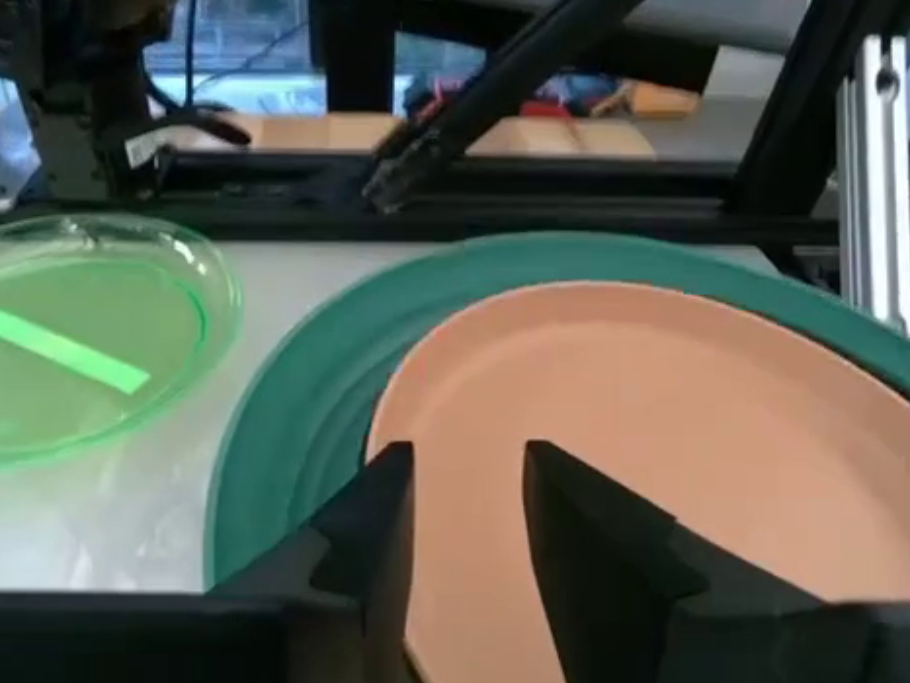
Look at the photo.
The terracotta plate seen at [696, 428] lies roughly 14 centimetres from the fingertips.
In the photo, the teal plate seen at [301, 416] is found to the left of the gripper.
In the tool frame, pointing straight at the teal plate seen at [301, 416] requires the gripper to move down.
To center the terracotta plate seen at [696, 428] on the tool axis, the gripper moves 9 centimetres right and 4 centimetres down.
